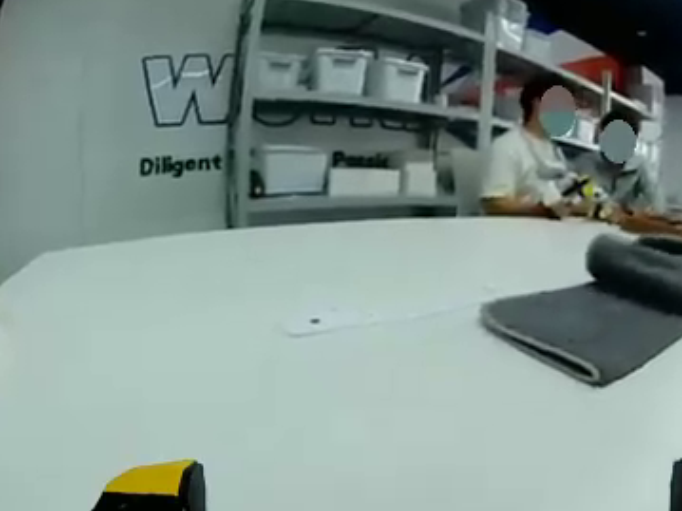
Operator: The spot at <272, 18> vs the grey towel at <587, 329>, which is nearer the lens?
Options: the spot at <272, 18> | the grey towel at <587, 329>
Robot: the grey towel at <587, 329>
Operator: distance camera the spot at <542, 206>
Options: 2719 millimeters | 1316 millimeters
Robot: 1316 millimeters
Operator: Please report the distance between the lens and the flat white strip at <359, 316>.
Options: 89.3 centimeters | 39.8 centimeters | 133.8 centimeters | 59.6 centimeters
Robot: 39.8 centimeters
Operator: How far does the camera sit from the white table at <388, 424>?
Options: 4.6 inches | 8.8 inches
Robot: 8.8 inches
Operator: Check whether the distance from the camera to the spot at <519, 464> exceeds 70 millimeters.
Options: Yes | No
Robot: Yes
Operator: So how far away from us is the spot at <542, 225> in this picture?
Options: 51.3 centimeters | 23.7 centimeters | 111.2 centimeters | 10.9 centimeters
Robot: 111.2 centimeters
